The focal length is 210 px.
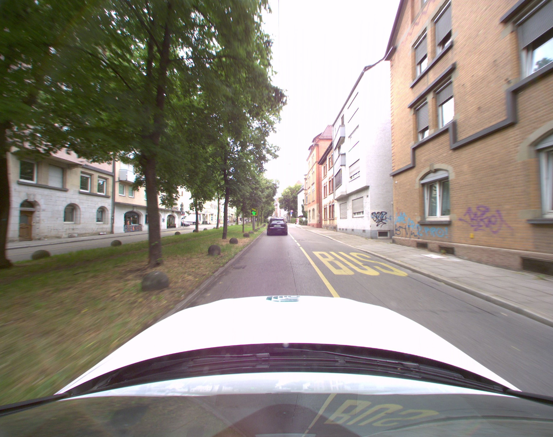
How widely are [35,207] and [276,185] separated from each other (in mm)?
26747

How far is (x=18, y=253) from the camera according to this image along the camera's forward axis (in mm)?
10658

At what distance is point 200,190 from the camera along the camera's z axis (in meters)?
15.8

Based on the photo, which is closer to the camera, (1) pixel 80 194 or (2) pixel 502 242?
(2) pixel 502 242

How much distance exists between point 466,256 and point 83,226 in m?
27.9

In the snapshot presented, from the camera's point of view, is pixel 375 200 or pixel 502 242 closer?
pixel 502 242

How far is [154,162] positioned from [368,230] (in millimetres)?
13994

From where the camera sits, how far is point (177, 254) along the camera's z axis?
25.6 feet

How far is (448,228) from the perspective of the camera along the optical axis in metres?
8.00

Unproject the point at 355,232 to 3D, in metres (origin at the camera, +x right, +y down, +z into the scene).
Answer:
(6.47, 1.29, 17.70)

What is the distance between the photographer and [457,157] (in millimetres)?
7553

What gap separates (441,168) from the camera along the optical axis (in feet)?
27.6

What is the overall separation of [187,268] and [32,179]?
22.5 m

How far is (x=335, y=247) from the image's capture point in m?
11.4

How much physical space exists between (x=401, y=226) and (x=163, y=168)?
11.6 metres

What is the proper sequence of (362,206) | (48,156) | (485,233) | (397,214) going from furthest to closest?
1. (362,206)
2. (397,214)
3. (48,156)
4. (485,233)

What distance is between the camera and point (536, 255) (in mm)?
5186

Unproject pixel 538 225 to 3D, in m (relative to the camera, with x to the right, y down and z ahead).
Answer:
(6.48, 0.20, 5.19)

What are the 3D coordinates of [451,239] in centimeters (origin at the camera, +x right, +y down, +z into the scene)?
(652, 84, 789)

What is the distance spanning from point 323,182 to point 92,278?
29.5 meters

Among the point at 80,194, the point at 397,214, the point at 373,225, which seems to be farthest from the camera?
the point at 80,194

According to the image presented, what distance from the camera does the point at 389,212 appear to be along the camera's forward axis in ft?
49.0
